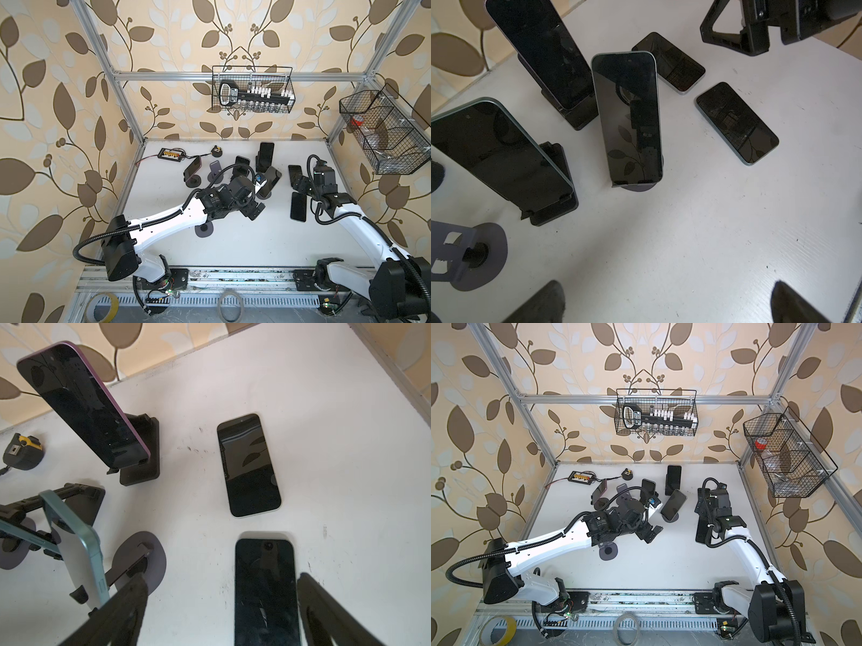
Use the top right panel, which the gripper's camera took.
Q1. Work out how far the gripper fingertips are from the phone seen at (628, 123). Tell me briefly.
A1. The gap between the jaw tips and the phone seen at (628, 123) is about 19.7 cm.

